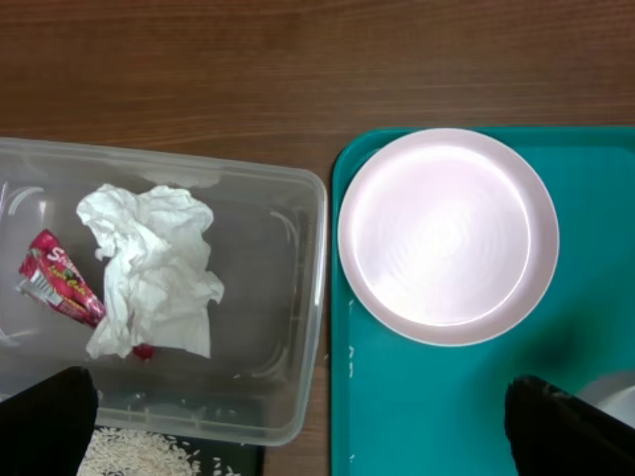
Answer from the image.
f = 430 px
Because of the red wrapper, which side of the frame is the safe lane, left or right?
Right
If a lid made to fit the red wrapper were put over the plate at pixel (450, 236), would it be too small?
Yes
If someone assumed the red wrapper was exactly as large as the plate at pixel (450, 236), would they underestimate or overestimate the size of the red wrapper?
Overestimate
If the robot turns its camera a little to the right, does the tissue move toward the middle of the view?
No
